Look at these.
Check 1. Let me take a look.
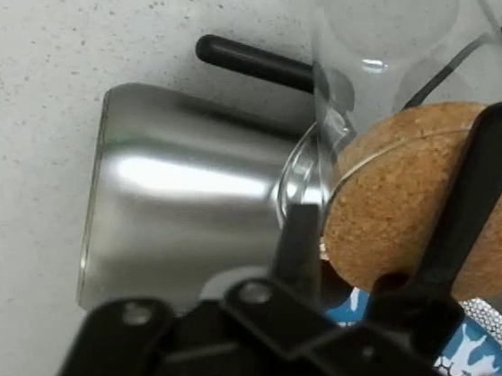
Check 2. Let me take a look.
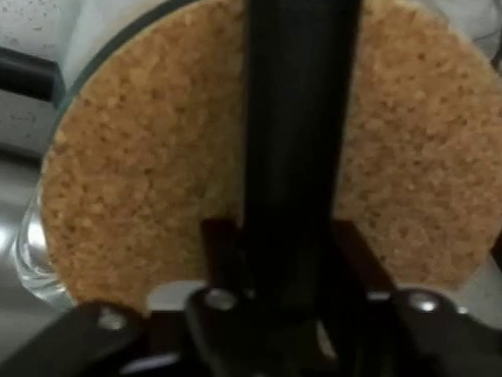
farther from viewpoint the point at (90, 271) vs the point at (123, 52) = The point at (90, 271).
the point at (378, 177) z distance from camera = 17.9 cm.
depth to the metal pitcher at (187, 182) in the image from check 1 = 41.9 cm.
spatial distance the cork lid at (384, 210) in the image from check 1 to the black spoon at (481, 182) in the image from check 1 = 4.6 cm.
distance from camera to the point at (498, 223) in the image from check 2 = 19.8 cm.
